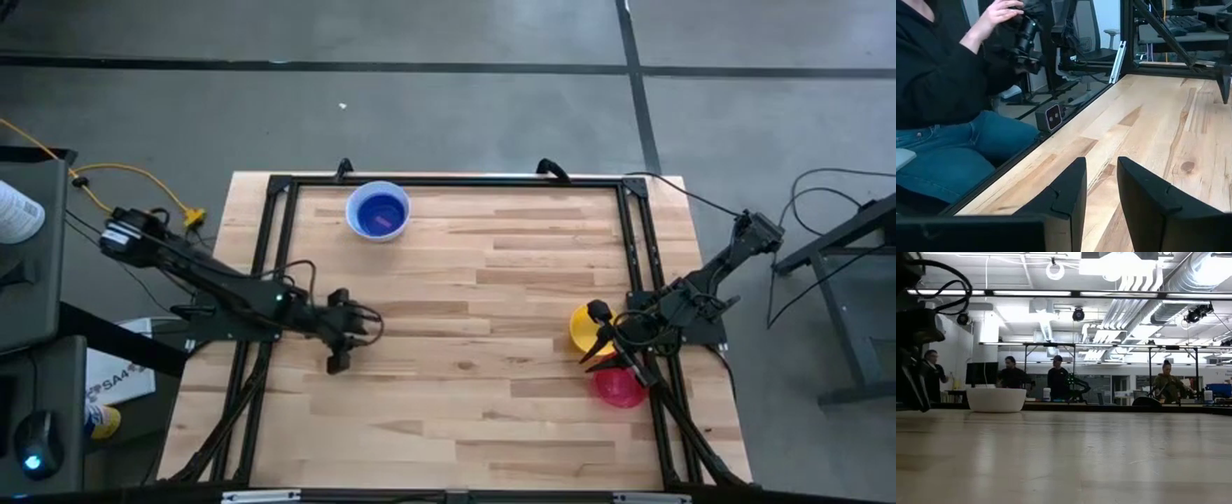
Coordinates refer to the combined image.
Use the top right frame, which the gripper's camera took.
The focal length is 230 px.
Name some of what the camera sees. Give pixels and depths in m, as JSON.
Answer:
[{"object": "seated person", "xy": [931, 91], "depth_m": 0.550}]

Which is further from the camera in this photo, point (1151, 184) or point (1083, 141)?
point (1083, 141)

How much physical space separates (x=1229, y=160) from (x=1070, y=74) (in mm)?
696

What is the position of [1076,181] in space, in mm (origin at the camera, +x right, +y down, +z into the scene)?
(5, 19, 78)

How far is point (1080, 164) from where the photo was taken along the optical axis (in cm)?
9.5

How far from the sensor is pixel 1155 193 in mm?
68

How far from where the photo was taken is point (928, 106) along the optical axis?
55.6 centimetres

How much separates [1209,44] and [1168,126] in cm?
81.4

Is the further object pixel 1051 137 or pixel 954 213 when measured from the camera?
pixel 1051 137

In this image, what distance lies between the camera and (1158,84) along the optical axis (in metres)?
0.674

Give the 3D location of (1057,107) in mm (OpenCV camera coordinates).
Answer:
(-11, -36, 470)

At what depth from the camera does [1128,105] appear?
0.558 m

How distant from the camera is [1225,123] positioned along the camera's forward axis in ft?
1.390

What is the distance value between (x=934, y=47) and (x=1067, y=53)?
49.2 centimetres

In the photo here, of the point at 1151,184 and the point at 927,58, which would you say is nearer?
the point at 1151,184

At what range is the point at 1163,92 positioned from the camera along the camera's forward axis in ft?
2.002

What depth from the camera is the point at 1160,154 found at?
36.6 centimetres

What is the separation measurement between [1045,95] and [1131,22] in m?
2.558
